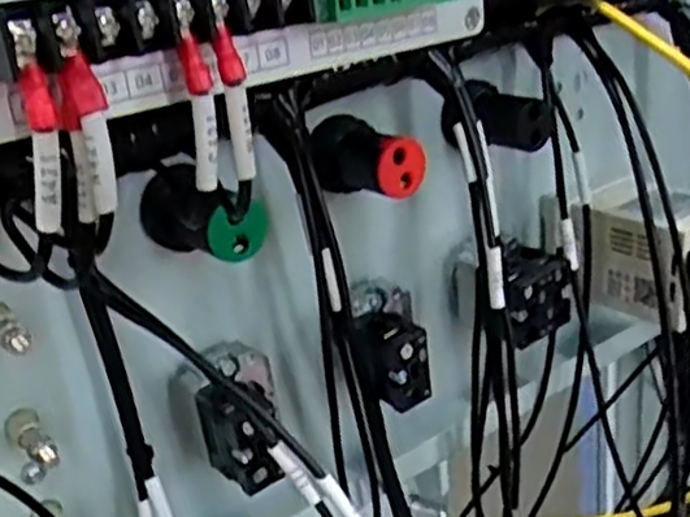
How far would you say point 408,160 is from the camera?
11.58 inches

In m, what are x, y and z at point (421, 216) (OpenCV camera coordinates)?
(0.031, -0.017, 0.354)

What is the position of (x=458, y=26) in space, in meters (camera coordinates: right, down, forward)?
(0.031, -0.063, 0.238)

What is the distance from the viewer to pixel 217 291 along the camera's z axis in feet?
0.992

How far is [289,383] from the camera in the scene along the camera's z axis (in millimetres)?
333

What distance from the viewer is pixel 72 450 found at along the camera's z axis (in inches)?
11.12

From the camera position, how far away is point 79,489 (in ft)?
0.948

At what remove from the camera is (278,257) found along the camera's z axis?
0.316 m

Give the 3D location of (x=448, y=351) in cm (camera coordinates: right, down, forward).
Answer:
(4.5, 4.0, 37.8)

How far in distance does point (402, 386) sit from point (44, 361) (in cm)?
12.2

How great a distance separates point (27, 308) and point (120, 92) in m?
0.105

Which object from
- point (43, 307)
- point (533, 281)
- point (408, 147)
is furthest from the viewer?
point (533, 281)

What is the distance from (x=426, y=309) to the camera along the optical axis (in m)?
0.369

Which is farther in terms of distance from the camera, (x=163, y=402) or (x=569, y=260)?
(x=569, y=260)

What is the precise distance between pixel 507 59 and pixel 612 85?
1.71 inches

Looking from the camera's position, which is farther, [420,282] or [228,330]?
[420,282]

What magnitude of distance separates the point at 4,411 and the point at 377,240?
0.499 ft

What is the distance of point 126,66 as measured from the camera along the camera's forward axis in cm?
18.5

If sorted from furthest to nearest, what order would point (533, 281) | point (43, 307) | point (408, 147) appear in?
point (533, 281)
point (408, 147)
point (43, 307)

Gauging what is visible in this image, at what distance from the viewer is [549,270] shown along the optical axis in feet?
1.132

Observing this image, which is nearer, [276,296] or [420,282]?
[276,296]

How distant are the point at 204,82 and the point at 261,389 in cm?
14.3

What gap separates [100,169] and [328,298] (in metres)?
0.122
